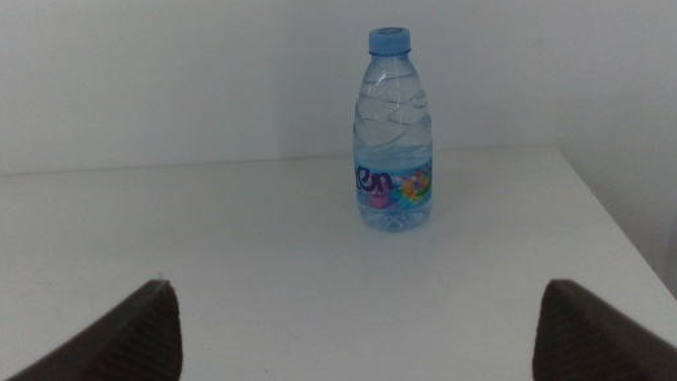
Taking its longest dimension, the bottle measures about 166 mm.
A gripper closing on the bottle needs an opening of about 62 mm.
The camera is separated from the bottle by 461 mm.
